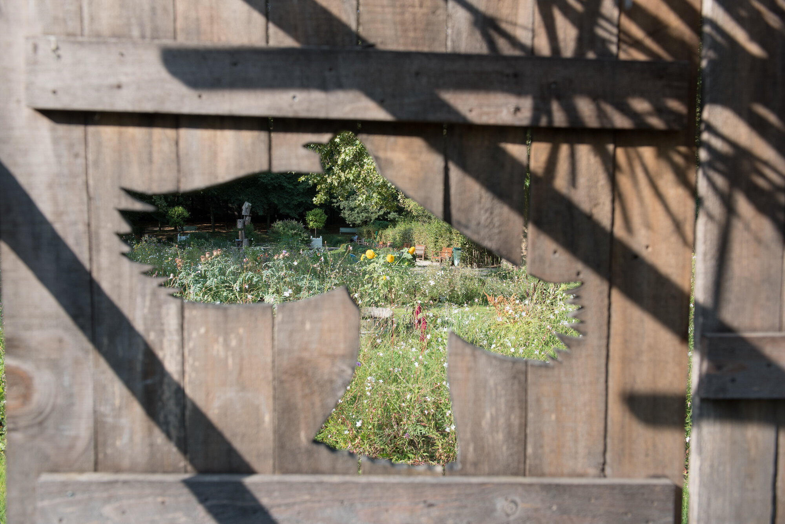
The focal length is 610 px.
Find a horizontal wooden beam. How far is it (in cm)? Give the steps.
Location: (351, 83)
Opposite edges: (26, 73), (686, 97)
Size in pixels = √((686 − 26)² + (97 − 73)²) = 660 px
Physical size ≈ 96.0 cm
Depth = focal length × physical size / size in pixels = 610 × 96.0 / 660 = 88.7 cm
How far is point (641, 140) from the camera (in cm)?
90.6
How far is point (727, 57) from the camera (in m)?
0.897
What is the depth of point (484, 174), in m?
0.905
